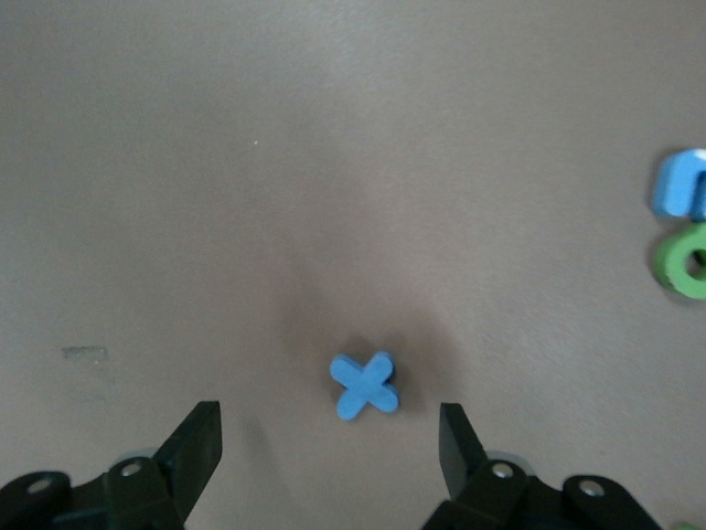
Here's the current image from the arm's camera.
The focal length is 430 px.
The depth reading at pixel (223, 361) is 170 mm.
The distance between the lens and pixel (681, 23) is 147 mm.
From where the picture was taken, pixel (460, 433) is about 130 mm away.
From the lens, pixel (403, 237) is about 161 mm away.
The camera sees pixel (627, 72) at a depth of 150 mm.
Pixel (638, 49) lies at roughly 149 mm from the camera.
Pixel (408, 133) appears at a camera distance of 157 mm.
